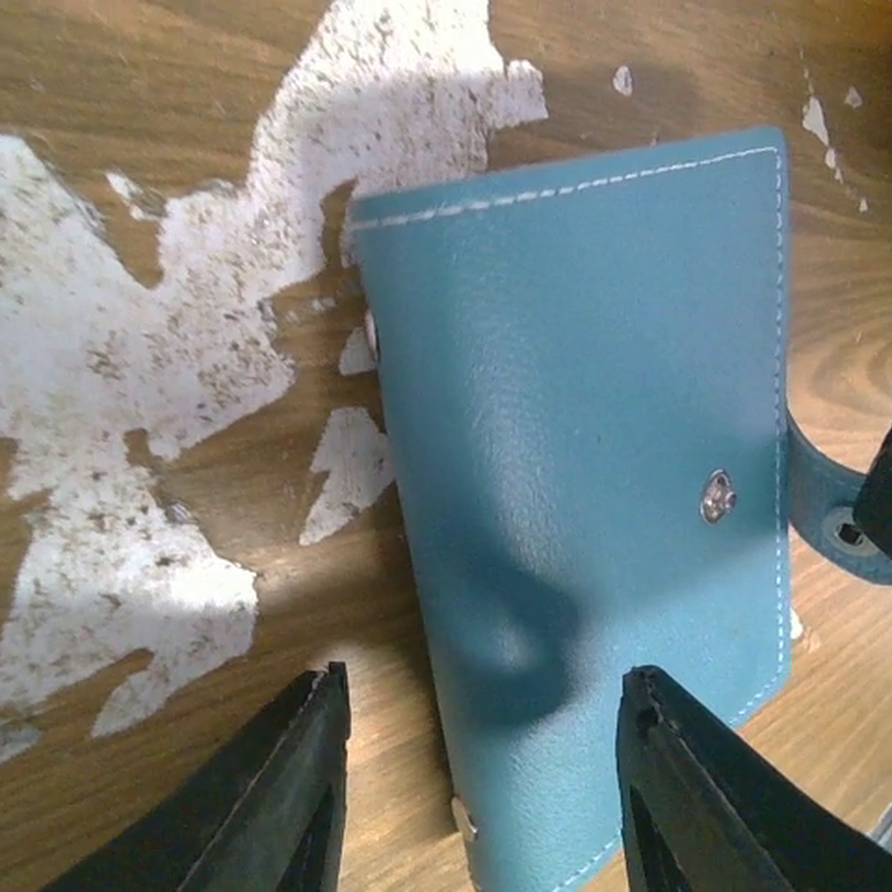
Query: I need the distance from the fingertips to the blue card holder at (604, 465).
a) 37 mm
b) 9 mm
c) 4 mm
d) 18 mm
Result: a)
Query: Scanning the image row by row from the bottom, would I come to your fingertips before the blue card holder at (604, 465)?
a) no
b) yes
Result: b)
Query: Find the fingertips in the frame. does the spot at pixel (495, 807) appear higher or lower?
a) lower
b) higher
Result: a)
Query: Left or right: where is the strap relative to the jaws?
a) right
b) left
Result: a)
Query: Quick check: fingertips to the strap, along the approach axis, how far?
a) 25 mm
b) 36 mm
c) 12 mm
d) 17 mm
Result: b)
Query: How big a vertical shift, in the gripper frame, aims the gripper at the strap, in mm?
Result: up by 14 mm
